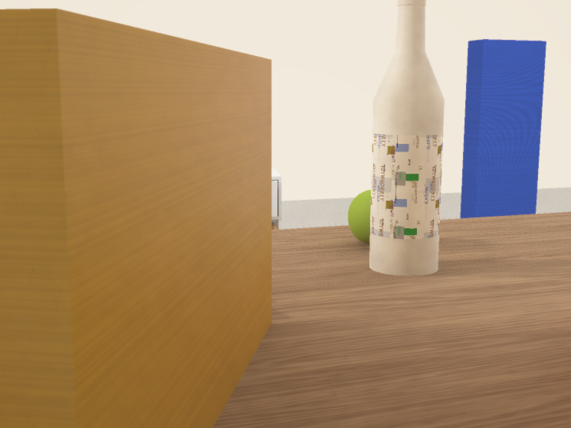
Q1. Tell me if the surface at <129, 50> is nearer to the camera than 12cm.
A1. No

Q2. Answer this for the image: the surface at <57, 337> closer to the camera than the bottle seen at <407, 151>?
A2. Yes

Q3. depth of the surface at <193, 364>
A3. Depth: 38.9cm.

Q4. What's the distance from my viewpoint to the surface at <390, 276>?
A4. Roughly 79.4cm from the viewpoint.

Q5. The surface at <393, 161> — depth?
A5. About 77.9cm.

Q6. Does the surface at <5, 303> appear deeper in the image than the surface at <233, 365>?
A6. No

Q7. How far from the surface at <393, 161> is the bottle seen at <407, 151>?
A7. I'd say 1.8cm.

